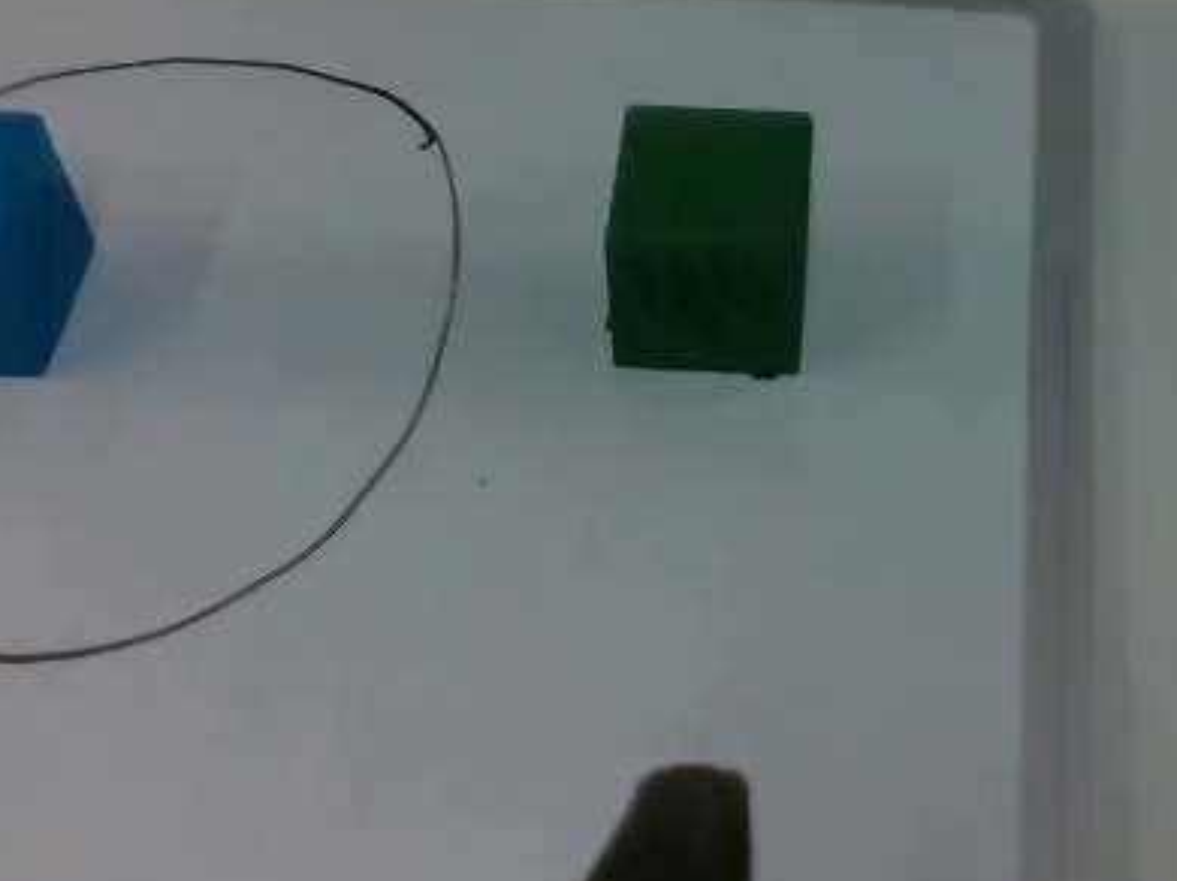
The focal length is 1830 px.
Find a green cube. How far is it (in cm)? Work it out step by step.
Pixel: (710, 182)
Endpoints: (700, 370), (713, 110)
Size in the image = √((713 − 700)² + (370 − 110)²) = 260 px
Physical size ≈ 6.6 cm
Distance from the camera = focal length × physical size / size in the image = 1830 × 6.6 / 260 = 46.5 cm
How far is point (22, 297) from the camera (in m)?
0.461
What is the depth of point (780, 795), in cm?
40.2
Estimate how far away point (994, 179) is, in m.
0.526
